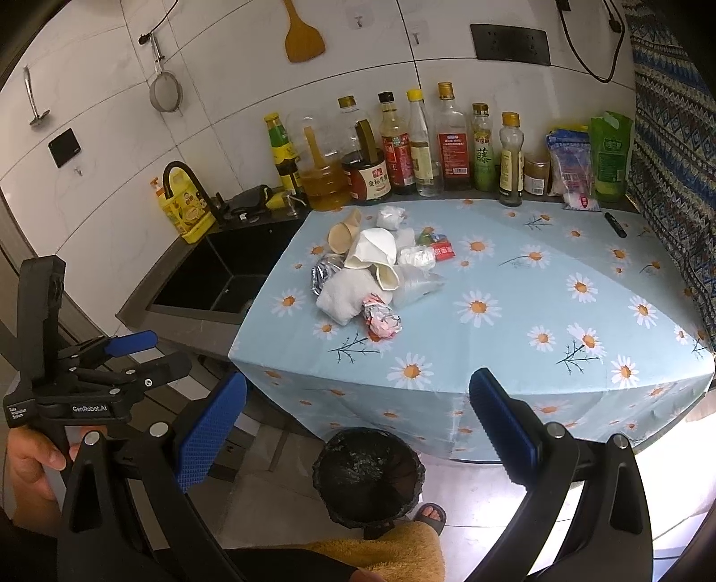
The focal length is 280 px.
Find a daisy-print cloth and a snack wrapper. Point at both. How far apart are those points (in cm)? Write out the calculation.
Daisy-print cloth: pixel (568, 310), depth ~ 30.6 cm
Snack wrapper: pixel (381, 320), depth ~ 33.9 cm
Gap in the image plane ~ 27.1 cm
Depth gap = 33.9 - 30.6 = 3.3 cm
Distance = sqrt(gap in the image plane**2 + depth gap**2) = sqrt(27.1**2 + 3.3**2) = 27.3 cm
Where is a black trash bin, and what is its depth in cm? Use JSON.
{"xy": [369, 477], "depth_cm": 62.8}
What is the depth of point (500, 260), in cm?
40.2
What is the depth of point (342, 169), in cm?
59.5
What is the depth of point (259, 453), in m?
1.090
